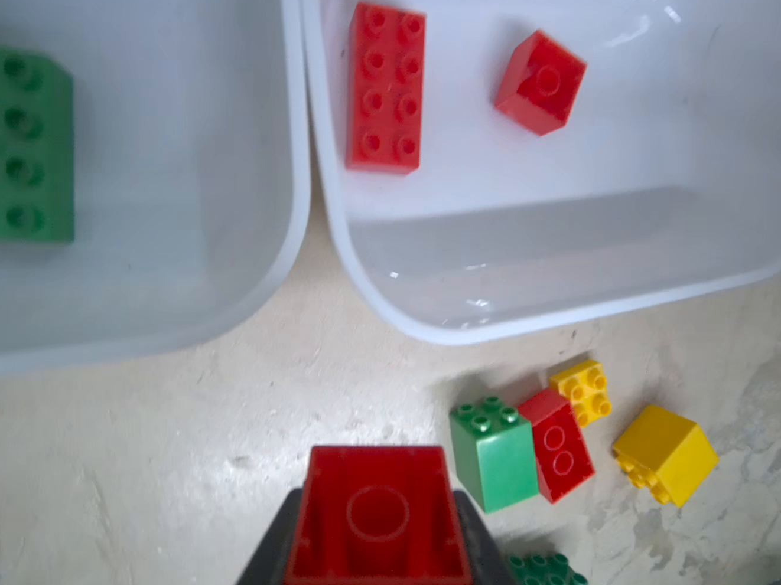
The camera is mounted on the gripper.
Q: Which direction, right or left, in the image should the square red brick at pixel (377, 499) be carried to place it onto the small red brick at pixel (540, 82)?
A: right
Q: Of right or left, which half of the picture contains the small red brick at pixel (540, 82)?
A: right
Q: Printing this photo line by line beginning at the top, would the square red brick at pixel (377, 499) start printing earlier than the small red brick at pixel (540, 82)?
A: no
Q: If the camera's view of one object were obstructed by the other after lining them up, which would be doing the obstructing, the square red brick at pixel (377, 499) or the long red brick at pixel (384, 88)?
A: the square red brick
